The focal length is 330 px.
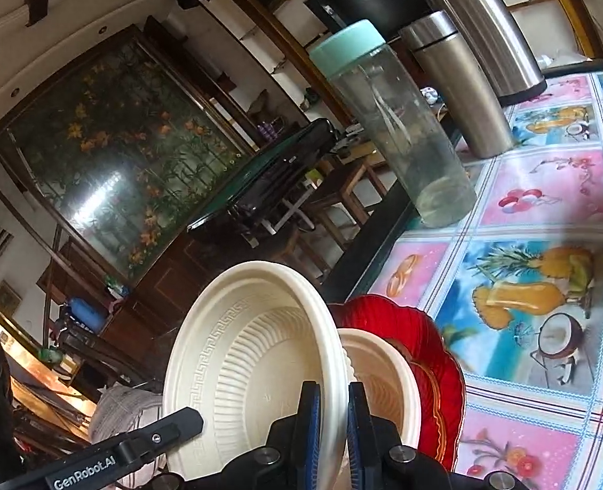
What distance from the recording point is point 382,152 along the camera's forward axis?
0.970 feet

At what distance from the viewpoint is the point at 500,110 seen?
1.061 ft

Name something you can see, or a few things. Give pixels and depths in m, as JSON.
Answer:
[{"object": "mint-green lid", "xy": [348, 47], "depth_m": 0.233}]

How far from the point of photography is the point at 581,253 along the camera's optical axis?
0.171 meters

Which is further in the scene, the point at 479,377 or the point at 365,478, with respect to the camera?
the point at 479,377

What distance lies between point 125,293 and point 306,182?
1711mm

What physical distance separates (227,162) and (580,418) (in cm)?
344.9

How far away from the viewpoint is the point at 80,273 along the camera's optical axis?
236.3 cm

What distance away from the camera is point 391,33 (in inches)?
80.41

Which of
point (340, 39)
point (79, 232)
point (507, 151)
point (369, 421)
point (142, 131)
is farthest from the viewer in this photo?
point (142, 131)

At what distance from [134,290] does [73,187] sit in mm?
1113

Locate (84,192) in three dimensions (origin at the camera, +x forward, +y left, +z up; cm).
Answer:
(244.2, 192.5, 55.2)

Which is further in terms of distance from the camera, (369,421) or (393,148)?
(393,148)

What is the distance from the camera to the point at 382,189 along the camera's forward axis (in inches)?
70.48

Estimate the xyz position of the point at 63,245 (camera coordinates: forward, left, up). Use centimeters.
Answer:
(238.6, 212.7, 10.5)

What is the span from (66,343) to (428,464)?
1.800 metres

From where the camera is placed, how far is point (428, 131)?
267 millimetres

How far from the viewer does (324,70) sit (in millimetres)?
258
